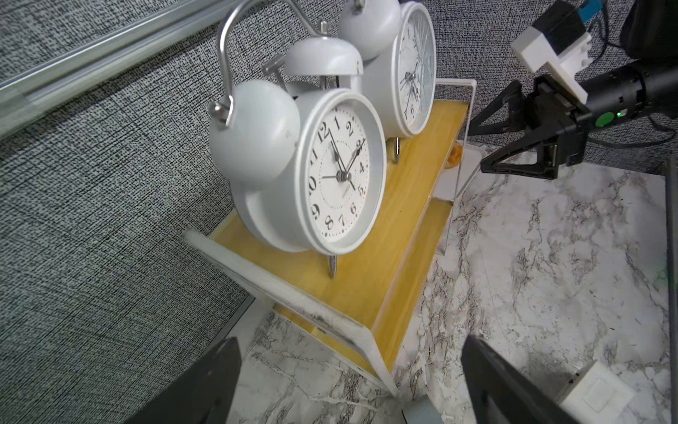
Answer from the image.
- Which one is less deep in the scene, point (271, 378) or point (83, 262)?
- Point (83, 262) is closer.
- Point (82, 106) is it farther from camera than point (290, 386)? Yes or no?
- No
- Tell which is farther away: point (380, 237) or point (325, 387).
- The farther one is point (325, 387).
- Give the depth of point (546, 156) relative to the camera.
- Estimated at 27 centimetres.
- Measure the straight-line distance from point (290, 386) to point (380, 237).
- 39 centimetres or so.
